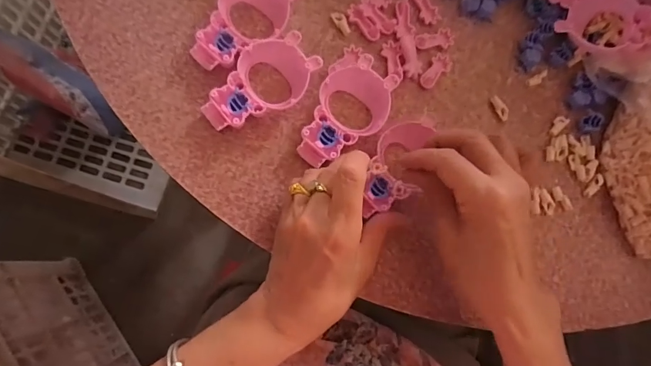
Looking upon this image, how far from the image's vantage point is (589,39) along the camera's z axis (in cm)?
38.3

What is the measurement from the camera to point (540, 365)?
246 millimetres

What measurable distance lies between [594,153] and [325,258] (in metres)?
0.293

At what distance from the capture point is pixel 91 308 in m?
0.924

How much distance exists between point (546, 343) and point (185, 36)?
0.369 meters

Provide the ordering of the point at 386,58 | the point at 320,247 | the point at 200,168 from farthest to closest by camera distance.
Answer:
the point at 386,58 > the point at 200,168 > the point at 320,247

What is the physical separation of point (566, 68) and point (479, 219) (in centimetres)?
24.4

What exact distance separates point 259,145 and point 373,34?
0.496 ft

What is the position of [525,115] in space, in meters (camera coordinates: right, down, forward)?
(0.195, -0.066, 0.371)

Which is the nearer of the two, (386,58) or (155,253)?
(386,58)

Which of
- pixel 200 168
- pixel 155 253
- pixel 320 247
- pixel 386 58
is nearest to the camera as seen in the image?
pixel 320 247

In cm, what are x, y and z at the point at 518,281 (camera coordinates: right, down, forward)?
(12.4, 6.4, 24.5)

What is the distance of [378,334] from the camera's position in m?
0.380

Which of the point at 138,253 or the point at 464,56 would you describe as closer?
the point at 464,56

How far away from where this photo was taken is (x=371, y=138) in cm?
34.0

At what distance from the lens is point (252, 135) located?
32.9cm

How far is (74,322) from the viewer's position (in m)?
0.837

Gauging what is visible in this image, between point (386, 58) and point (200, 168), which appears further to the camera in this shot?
point (386, 58)

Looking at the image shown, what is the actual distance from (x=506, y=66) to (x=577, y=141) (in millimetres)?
99

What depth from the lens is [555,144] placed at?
363 mm

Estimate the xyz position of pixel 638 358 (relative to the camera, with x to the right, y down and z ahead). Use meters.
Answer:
(0.382, 0.213, 0.463)

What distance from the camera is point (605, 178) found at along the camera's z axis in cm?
36.2

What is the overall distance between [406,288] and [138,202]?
3.073 feet
